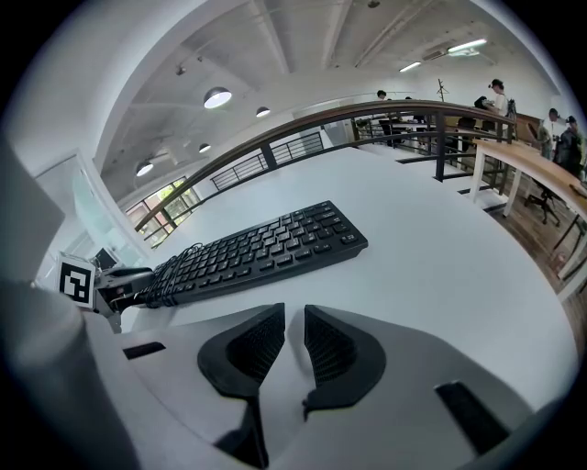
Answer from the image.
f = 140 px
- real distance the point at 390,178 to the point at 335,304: 28.0 centimeters
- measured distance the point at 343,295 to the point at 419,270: 7.8 centimeters
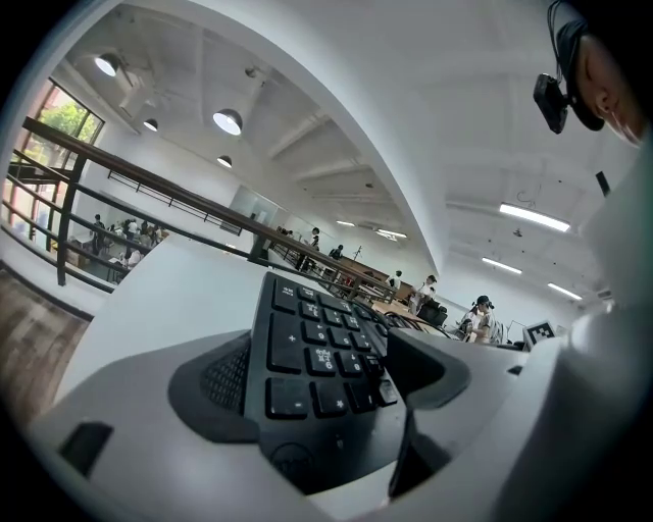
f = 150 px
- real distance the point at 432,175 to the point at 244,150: 605.9 centimeters
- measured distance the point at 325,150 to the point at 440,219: 364.3 centimeters
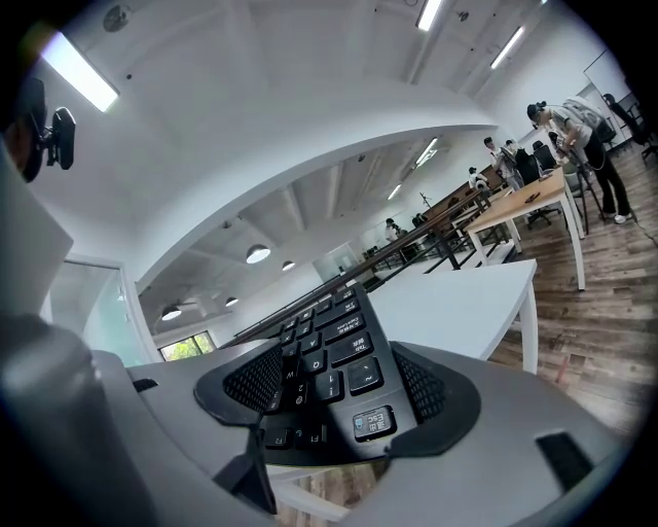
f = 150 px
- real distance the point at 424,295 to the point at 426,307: 10.4 centimeters
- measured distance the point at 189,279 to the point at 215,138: 459.9 centimeters
